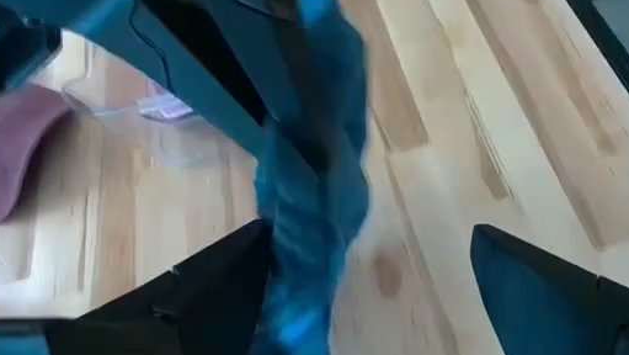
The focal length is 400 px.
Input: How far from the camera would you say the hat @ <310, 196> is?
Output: It's 9.5 cm away.
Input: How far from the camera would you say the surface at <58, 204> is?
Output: It's 37.8 cm away.
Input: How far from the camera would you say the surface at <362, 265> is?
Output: It's 31.1 cm away.
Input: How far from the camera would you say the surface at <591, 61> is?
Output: It's 35.3 cm away.
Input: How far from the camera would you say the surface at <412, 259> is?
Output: It's 30.7 cm away.
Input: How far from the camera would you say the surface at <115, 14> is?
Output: It's 8.5 cm away.
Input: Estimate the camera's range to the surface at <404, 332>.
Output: Approximately 28.7 cm.
